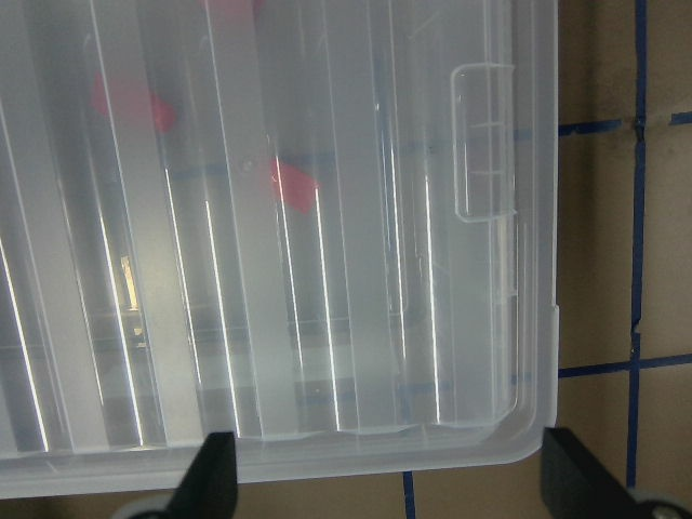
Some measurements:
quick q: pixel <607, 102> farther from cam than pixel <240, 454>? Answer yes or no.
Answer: Yes
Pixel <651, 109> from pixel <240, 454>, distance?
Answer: Around 45.5 cm
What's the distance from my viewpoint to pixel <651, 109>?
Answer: Around 45.2 cm
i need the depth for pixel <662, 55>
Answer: Around 44.2 cm
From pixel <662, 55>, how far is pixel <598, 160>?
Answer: Around 10.4 cm
